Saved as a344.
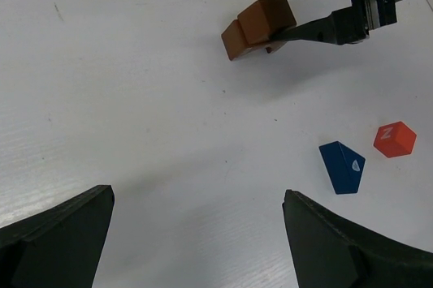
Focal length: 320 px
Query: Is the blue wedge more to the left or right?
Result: Right.
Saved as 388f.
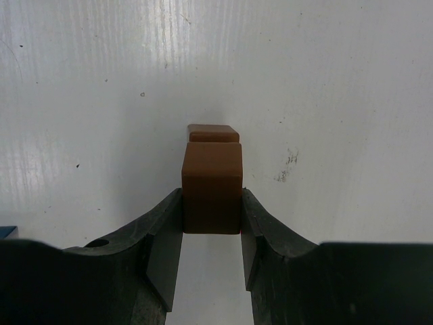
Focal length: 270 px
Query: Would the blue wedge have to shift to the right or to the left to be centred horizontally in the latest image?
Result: Right.
